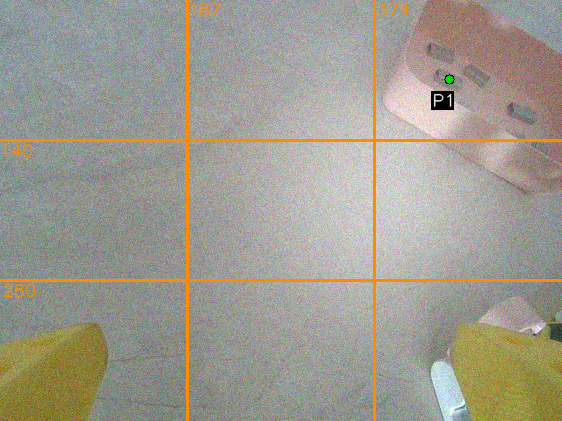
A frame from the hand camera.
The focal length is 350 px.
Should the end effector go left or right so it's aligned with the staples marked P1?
right
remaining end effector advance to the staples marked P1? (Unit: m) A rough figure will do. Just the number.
0.27
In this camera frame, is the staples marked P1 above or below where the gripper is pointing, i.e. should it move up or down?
up
